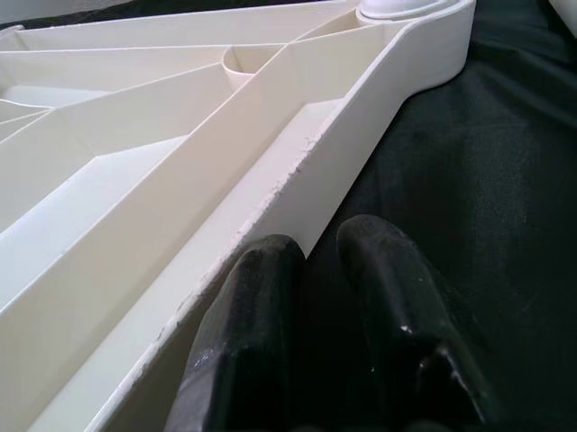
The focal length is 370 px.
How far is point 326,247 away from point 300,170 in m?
0.033

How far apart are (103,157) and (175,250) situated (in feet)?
0.350

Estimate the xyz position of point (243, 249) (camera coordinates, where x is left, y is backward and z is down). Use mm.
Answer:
(11, -90, 10)

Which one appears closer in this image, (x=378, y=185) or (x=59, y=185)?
(x=378, y=185)

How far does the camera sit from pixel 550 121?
0.153m

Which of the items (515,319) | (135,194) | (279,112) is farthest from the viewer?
(279,112)

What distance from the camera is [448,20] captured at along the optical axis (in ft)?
0.532

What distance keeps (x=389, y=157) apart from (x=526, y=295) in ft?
0.251

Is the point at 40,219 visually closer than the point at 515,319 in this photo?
No

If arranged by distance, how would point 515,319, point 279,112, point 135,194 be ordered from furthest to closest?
point 279,112
point 135,194
point 515,319

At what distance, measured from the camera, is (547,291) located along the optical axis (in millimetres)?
100

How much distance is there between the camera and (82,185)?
19.8 centimetres

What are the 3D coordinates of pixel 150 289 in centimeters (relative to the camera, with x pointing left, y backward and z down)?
(5.1, -13.3, 2.9)

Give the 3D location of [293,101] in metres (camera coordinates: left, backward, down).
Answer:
(-0.002, -0.192, -0.057)

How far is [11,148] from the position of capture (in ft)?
0.626

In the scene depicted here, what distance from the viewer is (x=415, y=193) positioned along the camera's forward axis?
13.9 cm

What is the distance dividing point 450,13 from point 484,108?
0.045 meters

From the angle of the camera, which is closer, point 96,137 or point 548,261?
point 548,261

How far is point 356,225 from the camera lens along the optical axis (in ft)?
0.286

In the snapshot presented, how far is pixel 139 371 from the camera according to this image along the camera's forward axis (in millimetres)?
71

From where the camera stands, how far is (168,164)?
144mm

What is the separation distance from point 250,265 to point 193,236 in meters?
0.082

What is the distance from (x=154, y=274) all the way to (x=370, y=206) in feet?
0.278
